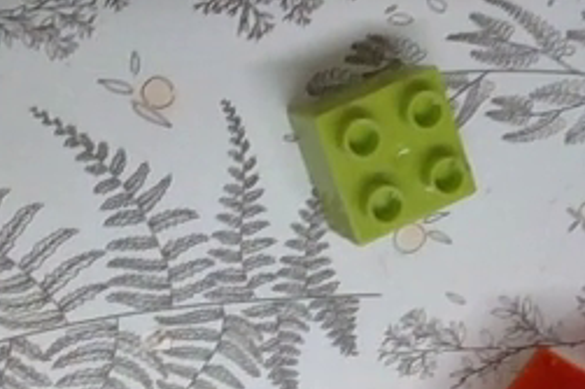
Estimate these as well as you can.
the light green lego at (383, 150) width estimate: 1.3 in
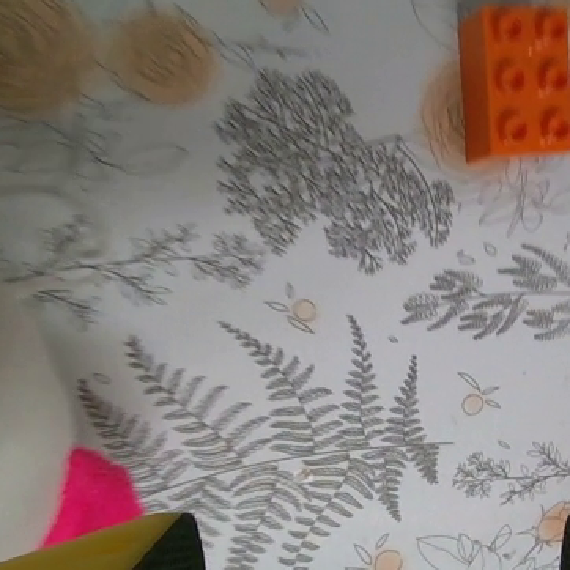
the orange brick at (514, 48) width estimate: 1.4 in
